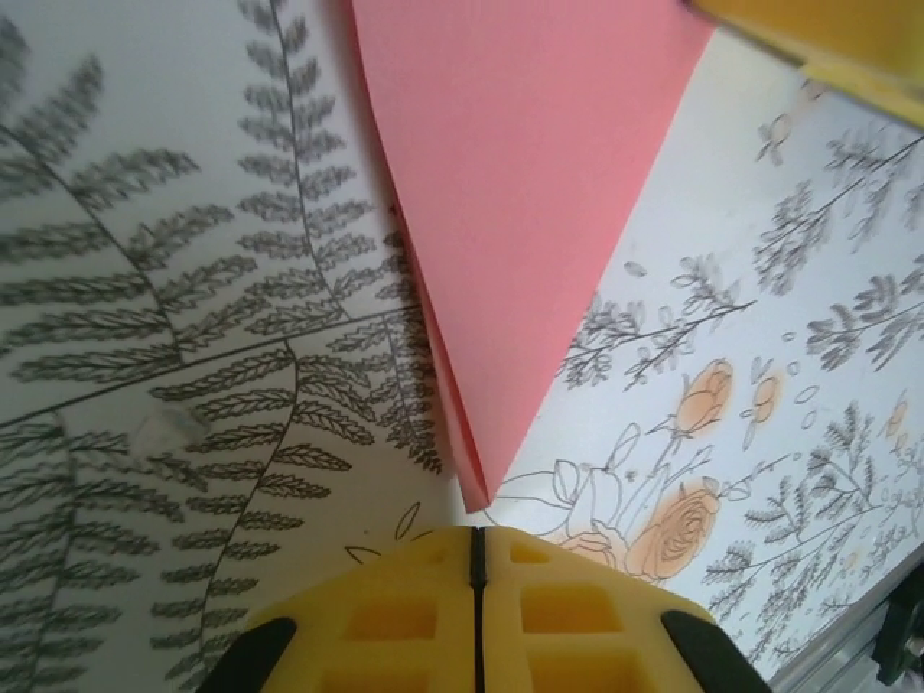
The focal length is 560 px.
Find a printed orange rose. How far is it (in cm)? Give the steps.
Location: (703, 403)
Endpoints: (687, 436), (724, 361)
Apparent span = √((724 − 687)² + (436 − 361)²) = 84 px
Real span ≈ 1.9 cm
Depth = focal length × real span / apparent span = 560 × 1.9 / 84 = 12.7 cm
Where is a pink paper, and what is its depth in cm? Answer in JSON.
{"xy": [524, 111], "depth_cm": 7.8}
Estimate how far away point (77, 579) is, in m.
0.066
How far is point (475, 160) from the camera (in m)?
0.076
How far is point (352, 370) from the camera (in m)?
0.077
